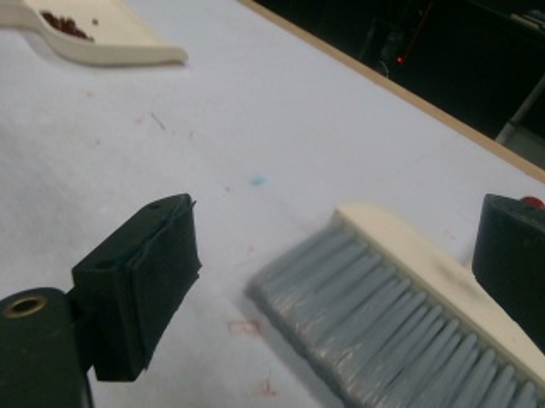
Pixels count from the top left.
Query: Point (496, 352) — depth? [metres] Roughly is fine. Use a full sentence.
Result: The camera is separated from point (496, 352) by 0.16 m.
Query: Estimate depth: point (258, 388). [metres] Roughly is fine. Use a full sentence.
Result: Along the camera's viewing axis, point (258, 388) is 0.15 m out.
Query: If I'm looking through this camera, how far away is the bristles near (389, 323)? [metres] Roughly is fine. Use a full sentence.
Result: Along the camera's viewing axis, the bristles near (389, 323) is 0.16 m out.
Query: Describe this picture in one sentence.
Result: A brush with grey bristles and a cream body lies on a white surface between dark gripper fingers, with a cream dustpan holding small reddish-brown bits at the top left.
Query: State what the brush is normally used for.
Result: Sweeping up dirt and debris
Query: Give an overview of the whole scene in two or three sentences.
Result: A robot gripper's dark fingers frame a white tabletop marked with a few coloured smudges. A cream brush with grey bristles lies at the lower right, and a cream dustpan with some small dark reddish bits in it sits at the top left. Beyond the table's wooden-coloured edge, the background is mostly dark, with a small red light.
